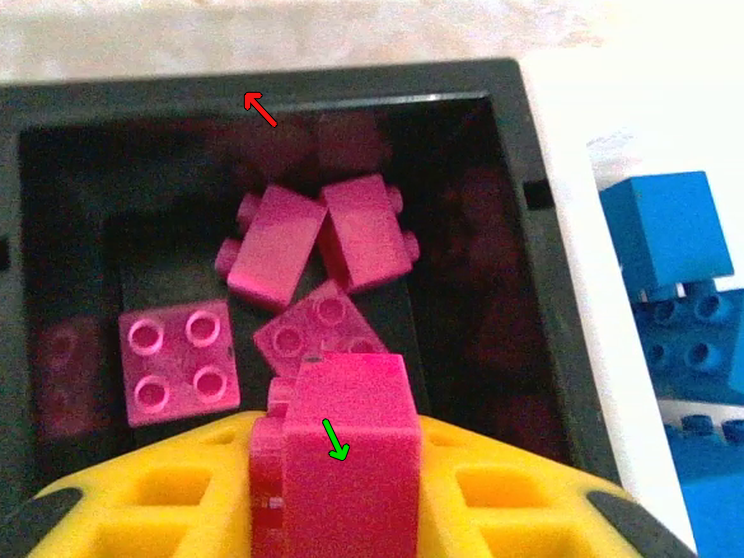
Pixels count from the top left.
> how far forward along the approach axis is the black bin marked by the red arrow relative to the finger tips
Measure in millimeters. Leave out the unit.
41
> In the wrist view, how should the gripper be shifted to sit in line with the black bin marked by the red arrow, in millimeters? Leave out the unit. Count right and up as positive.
(-18, +56)
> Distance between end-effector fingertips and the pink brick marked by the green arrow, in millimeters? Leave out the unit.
31
